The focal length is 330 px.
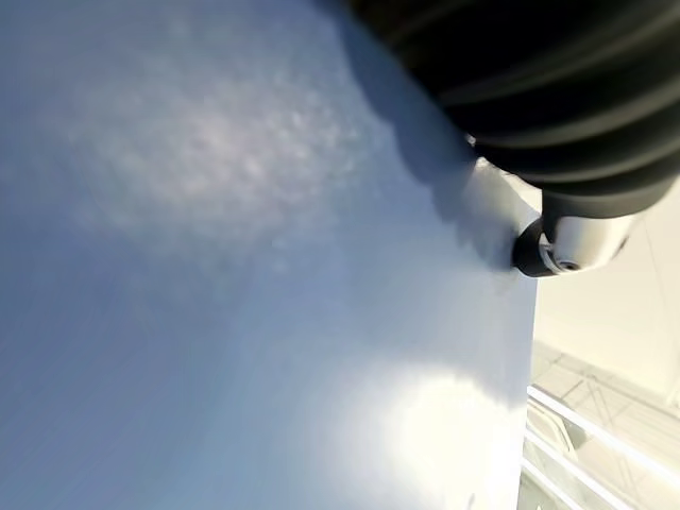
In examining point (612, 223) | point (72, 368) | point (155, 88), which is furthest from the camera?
point (612, 223)

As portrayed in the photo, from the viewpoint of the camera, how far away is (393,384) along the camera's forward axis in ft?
0.28

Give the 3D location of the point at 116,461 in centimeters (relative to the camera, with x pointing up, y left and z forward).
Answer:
(-2.1, 2.6, 3.8)

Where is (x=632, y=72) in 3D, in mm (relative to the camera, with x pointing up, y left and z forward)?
(32, -45, 53)

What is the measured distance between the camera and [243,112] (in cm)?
6.4

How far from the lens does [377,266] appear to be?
75 mm

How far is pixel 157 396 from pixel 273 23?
0.07 metres

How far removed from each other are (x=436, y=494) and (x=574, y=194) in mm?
114

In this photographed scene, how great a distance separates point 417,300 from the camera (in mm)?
86

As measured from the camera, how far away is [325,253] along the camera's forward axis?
0.199ft

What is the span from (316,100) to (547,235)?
0.07m

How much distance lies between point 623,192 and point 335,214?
0.190 ft

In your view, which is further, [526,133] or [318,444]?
[318,444]

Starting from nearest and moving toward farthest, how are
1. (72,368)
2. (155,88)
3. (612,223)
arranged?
(72,368), (155,88), (612,223)

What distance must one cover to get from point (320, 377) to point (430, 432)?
44 mm

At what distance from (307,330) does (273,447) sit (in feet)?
0.12

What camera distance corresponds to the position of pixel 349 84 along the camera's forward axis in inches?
2.69

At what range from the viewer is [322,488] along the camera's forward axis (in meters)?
0.09

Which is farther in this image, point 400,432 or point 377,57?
point 400,432

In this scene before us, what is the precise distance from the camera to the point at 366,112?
7.0 centimetres

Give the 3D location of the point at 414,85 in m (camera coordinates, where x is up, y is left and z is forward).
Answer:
(0.044, -0.015, 0.077)

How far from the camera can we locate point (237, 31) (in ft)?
0.21
